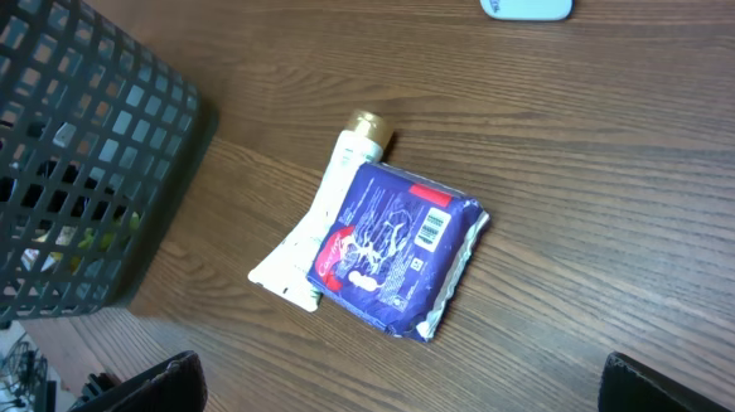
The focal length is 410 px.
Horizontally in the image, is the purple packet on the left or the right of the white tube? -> Right
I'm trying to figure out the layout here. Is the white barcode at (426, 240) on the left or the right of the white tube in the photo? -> Right
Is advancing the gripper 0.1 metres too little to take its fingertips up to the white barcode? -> Yep
